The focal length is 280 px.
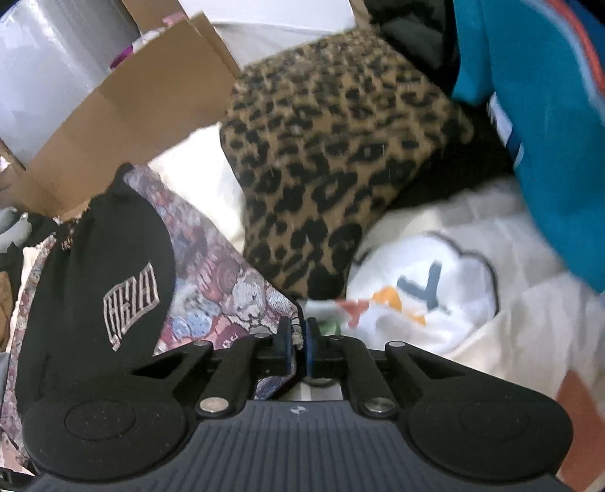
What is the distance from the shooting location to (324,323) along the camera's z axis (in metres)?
0.17

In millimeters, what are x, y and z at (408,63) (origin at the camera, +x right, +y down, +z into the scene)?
(110, -194, 217)

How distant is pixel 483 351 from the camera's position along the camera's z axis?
0.391 feet

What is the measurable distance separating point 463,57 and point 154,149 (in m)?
0.55

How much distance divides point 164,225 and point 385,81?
26.9 cm

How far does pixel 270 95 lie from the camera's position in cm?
22.4

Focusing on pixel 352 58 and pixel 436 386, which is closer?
pixel 436 386

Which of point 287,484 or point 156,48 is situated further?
point 156,48

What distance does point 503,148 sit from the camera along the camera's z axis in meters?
0.16

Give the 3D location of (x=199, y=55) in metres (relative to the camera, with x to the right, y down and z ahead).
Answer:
(-0.145, -0.294, 0.315)

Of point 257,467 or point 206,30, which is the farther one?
point 206,30

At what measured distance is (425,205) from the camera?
188mm

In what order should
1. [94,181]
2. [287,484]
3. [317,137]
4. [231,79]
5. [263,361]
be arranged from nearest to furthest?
[287,484] → [263,361] → [317,137] → [231,79] → [94,181]

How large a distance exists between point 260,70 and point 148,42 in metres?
0.20

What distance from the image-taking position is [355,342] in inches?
3.75

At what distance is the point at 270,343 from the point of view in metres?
0.10

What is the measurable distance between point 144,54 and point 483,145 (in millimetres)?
456

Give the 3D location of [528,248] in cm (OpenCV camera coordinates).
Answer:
(15.1, -0.5, 13.9)

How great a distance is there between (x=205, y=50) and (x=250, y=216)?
29.3 centimetres

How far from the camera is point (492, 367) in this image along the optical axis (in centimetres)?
11.5

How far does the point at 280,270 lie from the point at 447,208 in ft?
0.42

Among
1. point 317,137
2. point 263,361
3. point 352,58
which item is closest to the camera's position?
point 263,361

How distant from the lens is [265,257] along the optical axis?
0.21m
